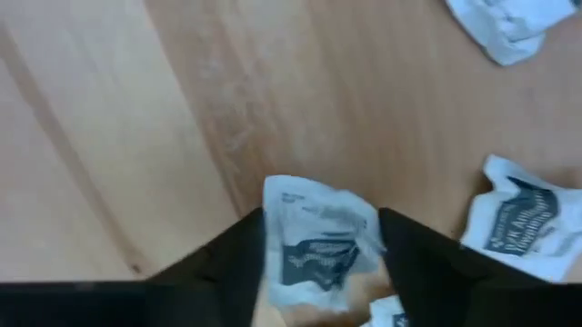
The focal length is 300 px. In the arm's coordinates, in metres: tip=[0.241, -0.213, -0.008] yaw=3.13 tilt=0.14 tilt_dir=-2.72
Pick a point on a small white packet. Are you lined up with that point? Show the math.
Small white packet: at (324, 239)
Where the gripper would land: (320, 217)
Offset right in the picture ≈ -0.002 m
Offset up in the picture ≈ -0.002 m
Picture right, in the arm's axes = (cos(yaw), sin(yaw)) = (cos(3.13), sin(3.13)) = (-1.000, 0.012)
Picture up, in the arm's axes = (-sin(yaw), cos(yaw)) = (-0.012, -1.000)
Move = offset right × picture right + offset up × picture up = -0.002 × (-1.000, 0.012) + (-0.002) × (-0.012, -1.000) = (0.002, 0.002) m
Goal = tip + move = (0.241, -0.213) + (0.002, 0.002) = (0.243, -0.211) m
Length of the move = √(0.002² + 0.002²) = 0.003 m
Lined up (within 0.02 m)? 0.003 < 0.02, so yes
